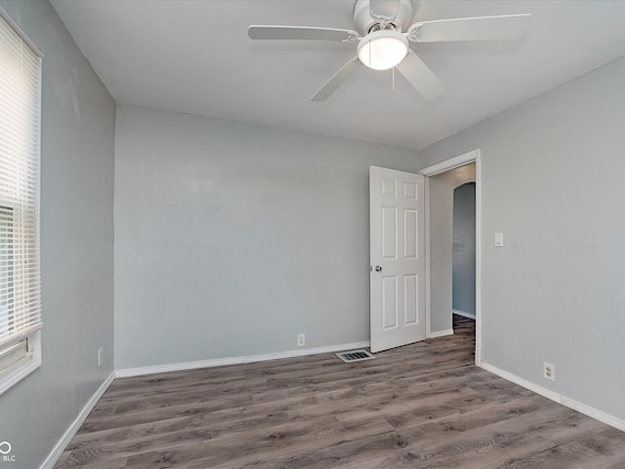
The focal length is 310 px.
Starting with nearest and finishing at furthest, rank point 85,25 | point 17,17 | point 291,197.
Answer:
point 17,17, point 85,25, point 291,197

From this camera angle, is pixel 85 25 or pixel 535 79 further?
pixel 535 79

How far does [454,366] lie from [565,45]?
2.67 metres

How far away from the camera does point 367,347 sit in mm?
3451

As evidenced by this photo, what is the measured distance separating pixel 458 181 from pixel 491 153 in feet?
4.27

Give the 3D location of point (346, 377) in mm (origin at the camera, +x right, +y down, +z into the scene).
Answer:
(304, 1262, 2691)

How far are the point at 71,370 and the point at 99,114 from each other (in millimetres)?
1787

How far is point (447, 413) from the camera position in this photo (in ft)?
6.86

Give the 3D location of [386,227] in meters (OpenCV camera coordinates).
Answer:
(0.84, -0.07, 3.42)

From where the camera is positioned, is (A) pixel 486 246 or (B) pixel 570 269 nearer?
(B) pixel 570 269

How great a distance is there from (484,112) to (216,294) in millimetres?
3047

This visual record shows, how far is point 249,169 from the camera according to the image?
123 inches

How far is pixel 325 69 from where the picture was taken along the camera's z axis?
216 cm

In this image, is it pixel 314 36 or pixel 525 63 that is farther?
pixel 525 63

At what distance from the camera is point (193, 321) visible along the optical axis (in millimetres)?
2912

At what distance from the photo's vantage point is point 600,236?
2022mm

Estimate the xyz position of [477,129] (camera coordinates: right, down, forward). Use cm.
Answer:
(164, -105, 299)

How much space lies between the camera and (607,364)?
1970 mm

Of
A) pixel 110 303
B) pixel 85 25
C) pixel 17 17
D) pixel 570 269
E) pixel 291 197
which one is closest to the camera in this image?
pixel 17 17

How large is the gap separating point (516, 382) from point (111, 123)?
406 centimetres

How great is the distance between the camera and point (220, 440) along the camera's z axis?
1837mm

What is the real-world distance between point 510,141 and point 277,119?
215 cm

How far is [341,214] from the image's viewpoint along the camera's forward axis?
346cm
